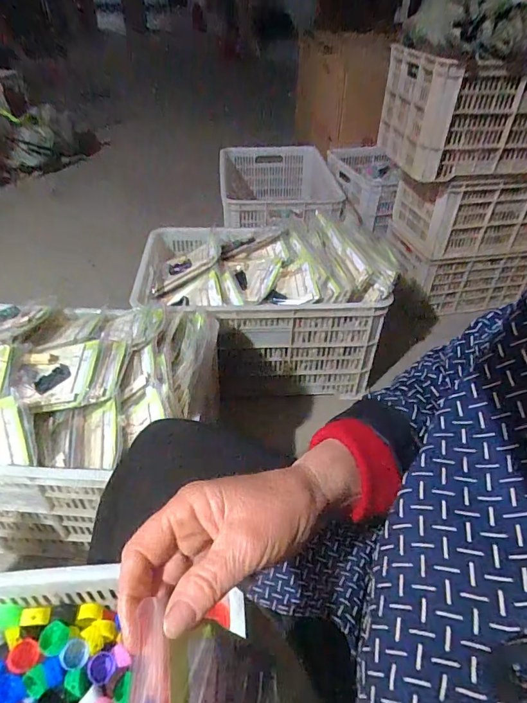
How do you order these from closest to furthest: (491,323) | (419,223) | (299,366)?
(491,323), (299,366), (419,223)

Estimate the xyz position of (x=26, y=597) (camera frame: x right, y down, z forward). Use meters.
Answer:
(-0.292, 0.303, 0.537)

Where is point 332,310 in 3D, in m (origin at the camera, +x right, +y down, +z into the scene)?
(0.154, -0.092, 0.971)

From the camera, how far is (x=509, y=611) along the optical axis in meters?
0.17

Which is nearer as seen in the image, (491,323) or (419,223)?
(491,323)

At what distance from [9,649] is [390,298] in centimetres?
87.8

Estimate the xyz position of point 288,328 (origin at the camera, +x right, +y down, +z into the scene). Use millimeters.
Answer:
(57, -54, 998)

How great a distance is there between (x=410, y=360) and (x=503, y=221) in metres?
0.48

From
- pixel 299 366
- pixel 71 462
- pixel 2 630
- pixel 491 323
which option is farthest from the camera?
pixel 299 366

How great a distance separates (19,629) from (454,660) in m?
0.56

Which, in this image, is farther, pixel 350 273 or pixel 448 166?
pixel 448 166

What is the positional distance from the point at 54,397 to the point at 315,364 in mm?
596

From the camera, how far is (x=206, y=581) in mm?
226

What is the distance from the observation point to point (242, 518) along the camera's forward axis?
9.59 inches

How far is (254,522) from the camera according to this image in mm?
242

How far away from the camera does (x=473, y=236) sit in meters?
1.28

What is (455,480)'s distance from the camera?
0.22m

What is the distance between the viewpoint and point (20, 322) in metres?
0.85

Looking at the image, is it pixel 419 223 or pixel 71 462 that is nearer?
pixel 71 462

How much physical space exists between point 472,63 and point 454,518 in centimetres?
111.1

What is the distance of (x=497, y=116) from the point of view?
3.438ft

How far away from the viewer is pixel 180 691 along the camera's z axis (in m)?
0.21

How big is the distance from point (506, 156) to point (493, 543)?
3.972ft
